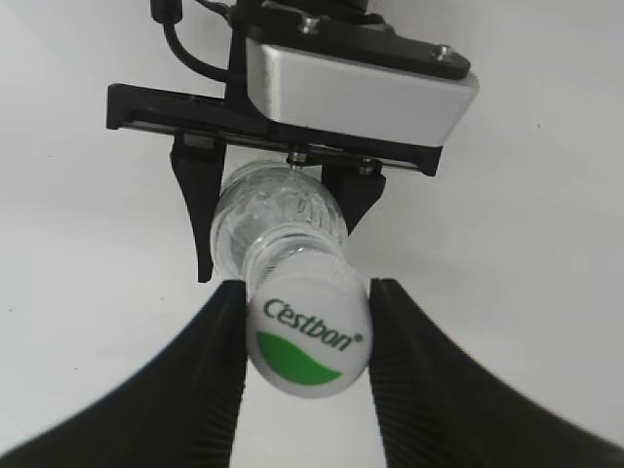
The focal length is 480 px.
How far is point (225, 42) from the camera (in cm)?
29.4
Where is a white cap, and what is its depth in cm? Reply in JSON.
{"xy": [308, 317], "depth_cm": 10.6}
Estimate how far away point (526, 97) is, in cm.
32.2
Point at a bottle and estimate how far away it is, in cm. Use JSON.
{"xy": [313, 351], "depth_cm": 10.7}
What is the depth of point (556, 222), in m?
0.33
